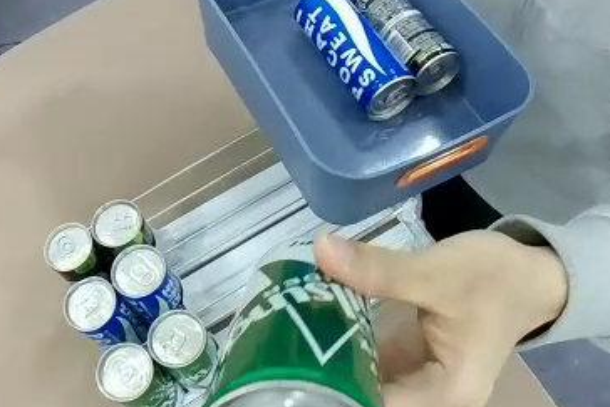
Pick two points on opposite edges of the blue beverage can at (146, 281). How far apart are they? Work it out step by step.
Real size ≈ 4.9 cm
Opposite edges: (123, 297), (168, 268)
Size in pixels = √((168 - 123)² + (297 - 268)²) = 54 px
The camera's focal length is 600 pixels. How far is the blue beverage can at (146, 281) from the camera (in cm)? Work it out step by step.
Depth = focal length · real size / size in pixels = 600 · 4.9 / 54 = 54.4 cm
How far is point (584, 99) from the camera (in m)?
0.495
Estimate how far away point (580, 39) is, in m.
0.462
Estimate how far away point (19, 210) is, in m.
0.728
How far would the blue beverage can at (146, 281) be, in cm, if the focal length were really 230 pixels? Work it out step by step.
Depth = focal length · real size / size in pixels = 230 · 4.9 / 54 = 20.9 cm
